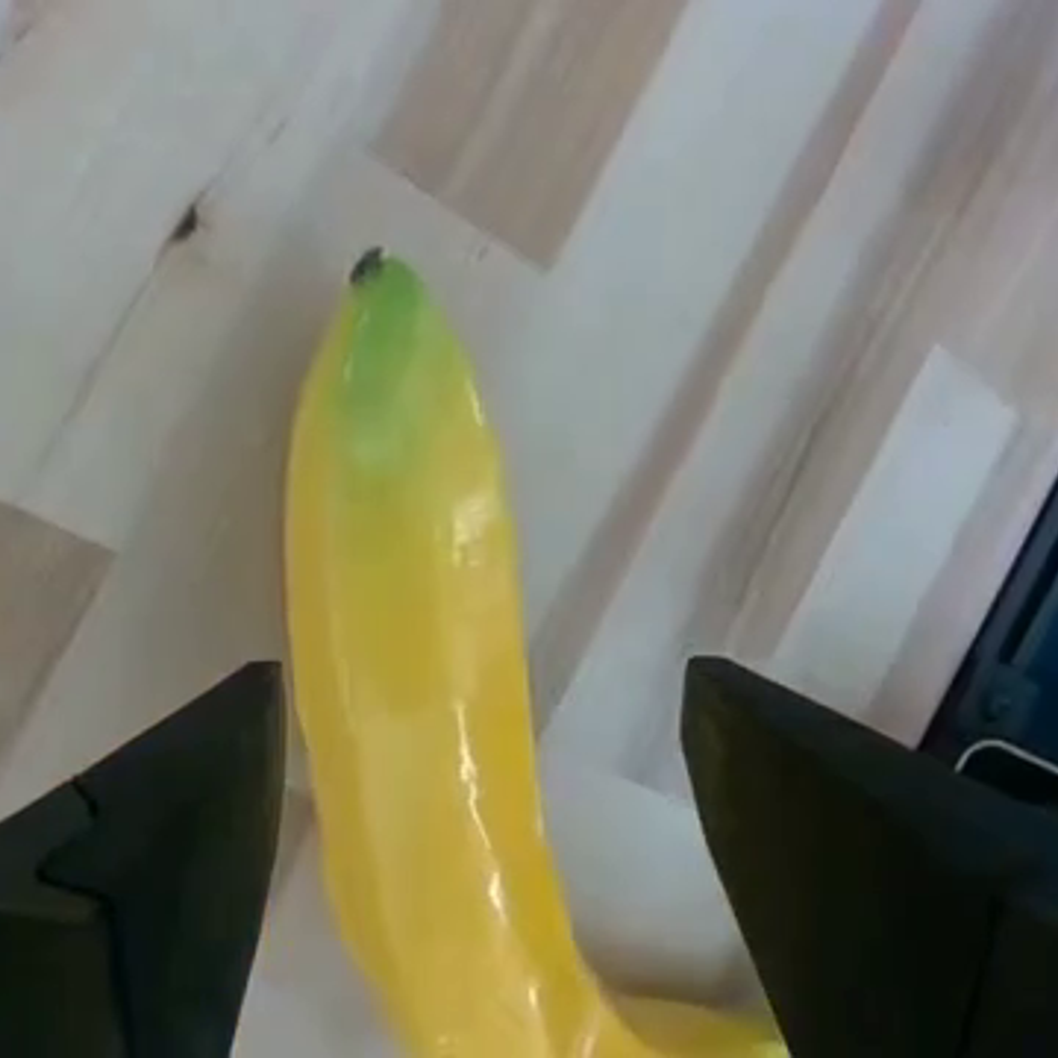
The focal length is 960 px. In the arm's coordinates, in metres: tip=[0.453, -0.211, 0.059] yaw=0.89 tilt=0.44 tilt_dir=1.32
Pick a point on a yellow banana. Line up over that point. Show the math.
Yellow banana: at (409, 689)
Going straight down, the gripper lands at: (382, 636)
Gap right in the picture ≈ 0.004 m
Gap up in the picture ≈ -0.008 m
Picture right, in the arm's axes = (cos(yaw), sin(yaw)) = (cos(0.89), sin(0.89)) = (0.629, 0.777)
Picture up, in the arm's axes = (-sin(yaw), cos(yaw)) = (-0.777, 0.629)
Move = gap right × picture right + gap up × picture up = 0.004 × (0.629, 0.777) + (-0.008) × (-0.777, 0.629) = (0.009, -0.002) m
Goal = tip + move = (0.453, -0.211) + (0.009, -0.002) = (0.462, -0.213) m
Length of the move = √(0.009² + (-0.002)²) = 0.009 m
Lined up already (within 0.02 m)? 0.009 < 0.02, so yes
